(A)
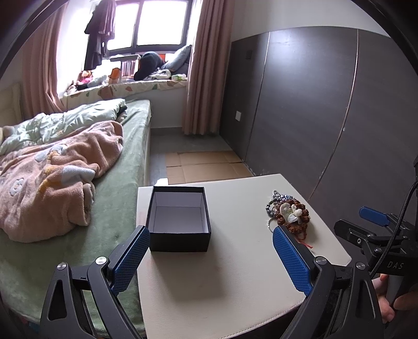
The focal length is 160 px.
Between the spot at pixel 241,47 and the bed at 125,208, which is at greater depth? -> the spot at pixel 241,47
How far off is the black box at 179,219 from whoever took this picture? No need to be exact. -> 317 mm
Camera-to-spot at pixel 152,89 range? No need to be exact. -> 1396 mm
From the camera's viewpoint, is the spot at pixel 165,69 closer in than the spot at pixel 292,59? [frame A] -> no
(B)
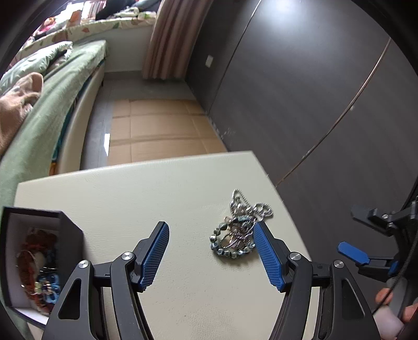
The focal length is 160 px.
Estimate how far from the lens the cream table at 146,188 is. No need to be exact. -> 197 mm
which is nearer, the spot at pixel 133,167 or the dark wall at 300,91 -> the spot at pixel 133,167
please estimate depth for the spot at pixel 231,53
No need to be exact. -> 757 mm
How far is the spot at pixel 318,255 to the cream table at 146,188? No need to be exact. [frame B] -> 656 mm
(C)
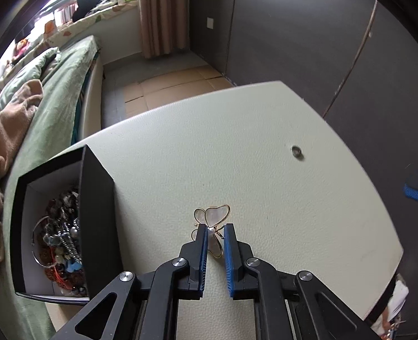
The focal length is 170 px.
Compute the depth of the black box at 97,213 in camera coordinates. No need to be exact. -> 105 mm
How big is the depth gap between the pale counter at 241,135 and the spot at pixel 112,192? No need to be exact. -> 44 mm
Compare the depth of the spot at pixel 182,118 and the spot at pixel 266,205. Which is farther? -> the spot at pixel 182,118
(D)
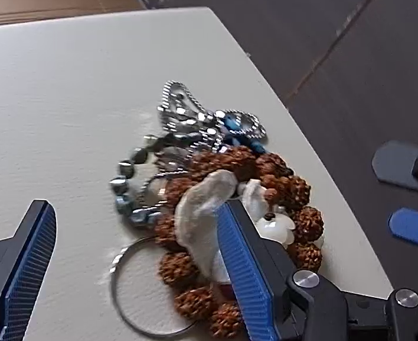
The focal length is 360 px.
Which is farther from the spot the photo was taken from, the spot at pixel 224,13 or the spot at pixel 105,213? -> the spot at pixel 224,13
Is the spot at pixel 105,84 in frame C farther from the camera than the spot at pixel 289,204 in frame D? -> yes
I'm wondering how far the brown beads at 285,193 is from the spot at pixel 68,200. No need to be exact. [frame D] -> 104 mm
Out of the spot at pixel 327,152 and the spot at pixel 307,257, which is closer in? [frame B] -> the spot at pixel 307,257
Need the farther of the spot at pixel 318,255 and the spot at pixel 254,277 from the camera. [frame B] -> the spot at pixel 318,255
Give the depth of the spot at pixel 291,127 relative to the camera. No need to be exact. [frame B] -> 555 mm
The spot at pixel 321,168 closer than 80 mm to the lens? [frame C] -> no
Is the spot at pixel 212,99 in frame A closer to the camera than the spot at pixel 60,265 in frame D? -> no
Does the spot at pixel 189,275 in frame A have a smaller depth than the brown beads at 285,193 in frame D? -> no
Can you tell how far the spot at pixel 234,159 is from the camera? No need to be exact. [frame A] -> 1467 mm
